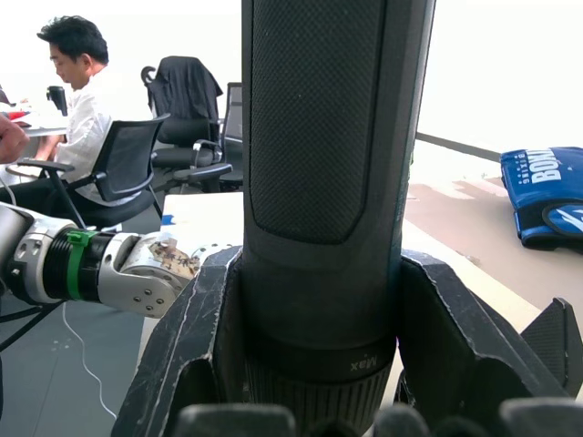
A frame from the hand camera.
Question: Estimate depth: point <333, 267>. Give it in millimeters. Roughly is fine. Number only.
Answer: 67

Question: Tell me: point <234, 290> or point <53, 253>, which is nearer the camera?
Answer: point <234, 290>

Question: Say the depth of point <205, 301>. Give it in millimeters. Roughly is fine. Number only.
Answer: 67

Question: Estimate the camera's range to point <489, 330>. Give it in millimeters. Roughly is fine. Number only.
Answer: 59

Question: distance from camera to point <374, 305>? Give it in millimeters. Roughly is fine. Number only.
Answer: 73

